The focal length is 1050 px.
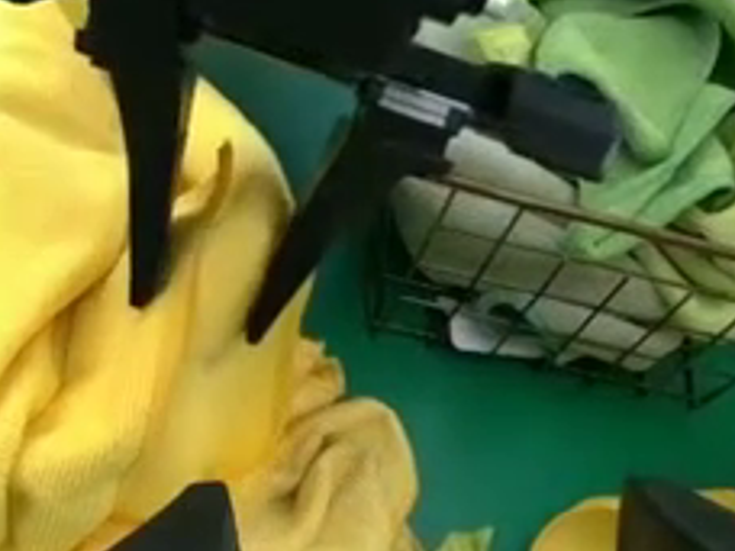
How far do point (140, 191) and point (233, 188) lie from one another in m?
0.046

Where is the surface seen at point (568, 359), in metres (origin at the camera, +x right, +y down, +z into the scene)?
(0.091, 0.039, 0.481)

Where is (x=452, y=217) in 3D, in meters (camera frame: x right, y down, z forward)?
(0.033, -0.022, 0.415)

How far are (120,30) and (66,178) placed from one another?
0.245ft

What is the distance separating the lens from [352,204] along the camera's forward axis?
12.11 inches

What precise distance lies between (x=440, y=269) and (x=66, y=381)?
0.611 feet

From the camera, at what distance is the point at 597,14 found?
0.465 m

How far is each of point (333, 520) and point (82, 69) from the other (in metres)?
0.174

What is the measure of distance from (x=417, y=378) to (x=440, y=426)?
0.083 ft

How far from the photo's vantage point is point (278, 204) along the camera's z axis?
34.4 centimetres

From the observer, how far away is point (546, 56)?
0.444 m

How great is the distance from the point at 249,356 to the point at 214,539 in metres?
0.268

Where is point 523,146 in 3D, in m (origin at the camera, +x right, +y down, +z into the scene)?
(0.043, -0.035, 0.295)

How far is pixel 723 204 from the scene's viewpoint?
44.6cm

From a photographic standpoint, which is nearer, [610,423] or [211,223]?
[211,223]

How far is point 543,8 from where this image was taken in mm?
477

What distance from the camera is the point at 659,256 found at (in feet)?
1.370

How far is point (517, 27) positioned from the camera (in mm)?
457

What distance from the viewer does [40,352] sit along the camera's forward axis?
308 mm

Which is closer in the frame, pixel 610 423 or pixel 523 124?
pixel 523 124
